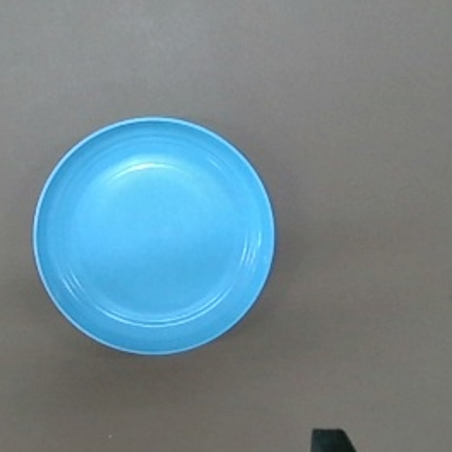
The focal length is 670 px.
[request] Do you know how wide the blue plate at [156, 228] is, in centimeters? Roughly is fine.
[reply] 20
